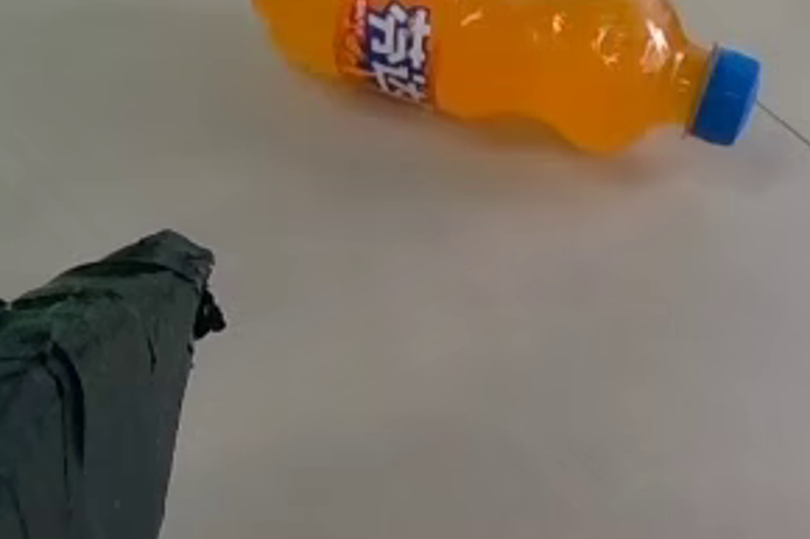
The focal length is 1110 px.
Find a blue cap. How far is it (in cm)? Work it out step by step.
Position in the image: (735, 74)
Endpoints: (714, 144), (743, 53)
Size in the image = sqrt((743 - 714)**2 + (144 - 53)**2) = 96 px
Actual size ~ 2.9 cm
Depth = focal length * actual size / size in the image = 1110 * 2.9 / 96 = 33.5 cm
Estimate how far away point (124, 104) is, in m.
0.355
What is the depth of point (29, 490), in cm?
6.6
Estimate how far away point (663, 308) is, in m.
0.311
